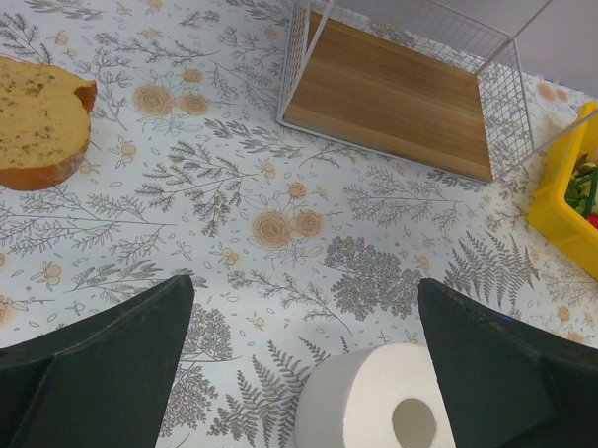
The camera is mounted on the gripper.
- Tell me which way, left or right, the TCP should go for the white roll near (371, 414).
= right
